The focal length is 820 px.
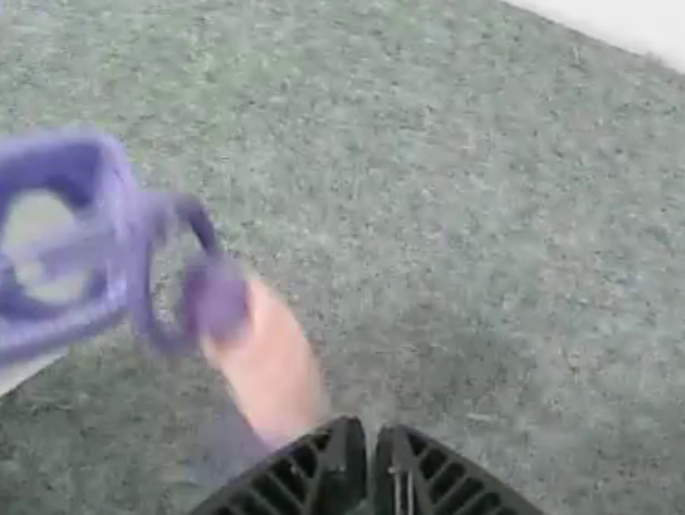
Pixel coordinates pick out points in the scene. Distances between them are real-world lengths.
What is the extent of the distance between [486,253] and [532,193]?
0.124 feet

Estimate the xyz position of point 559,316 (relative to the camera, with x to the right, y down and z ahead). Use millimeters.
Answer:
(87, 23, 323)

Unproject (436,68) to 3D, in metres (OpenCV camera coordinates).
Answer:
(0.043, -0.086, 0.378)

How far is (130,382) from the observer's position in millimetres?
303

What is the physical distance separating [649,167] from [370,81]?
131 millimetres

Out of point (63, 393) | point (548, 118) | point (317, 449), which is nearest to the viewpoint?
point (317, 449)

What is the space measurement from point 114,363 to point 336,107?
142 mm

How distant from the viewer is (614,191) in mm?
353

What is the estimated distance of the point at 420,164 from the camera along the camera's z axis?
1.160ft

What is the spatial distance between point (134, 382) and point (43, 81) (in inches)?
5.48

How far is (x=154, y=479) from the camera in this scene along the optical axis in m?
0.29

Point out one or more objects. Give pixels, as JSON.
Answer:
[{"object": "zipper pull ring", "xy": [176, 288]}]

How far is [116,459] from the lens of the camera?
29.0 cm

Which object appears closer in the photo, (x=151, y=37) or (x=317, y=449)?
(x=317, y=449)

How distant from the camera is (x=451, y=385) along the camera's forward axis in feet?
1.01

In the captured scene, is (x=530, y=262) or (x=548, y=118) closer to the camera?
(x=530, y=262)

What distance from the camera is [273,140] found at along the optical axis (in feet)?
1.16

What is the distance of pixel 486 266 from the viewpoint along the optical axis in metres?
0.33
